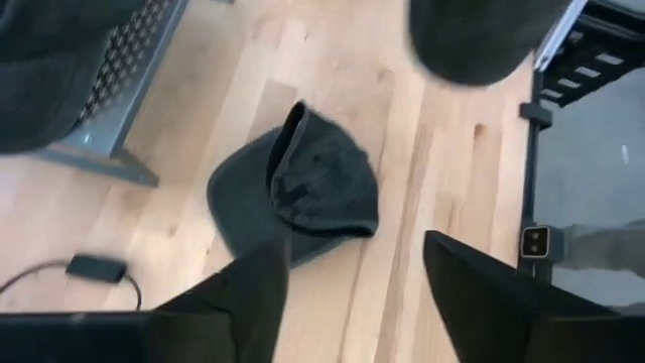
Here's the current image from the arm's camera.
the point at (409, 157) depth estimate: 0.49 m.
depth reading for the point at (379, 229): 0.45 m.
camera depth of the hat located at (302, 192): 0.43 m.
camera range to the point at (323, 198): 0.43 m.
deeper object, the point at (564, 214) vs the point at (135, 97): The point at (564, 214).
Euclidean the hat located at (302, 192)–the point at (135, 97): 0.22 m.
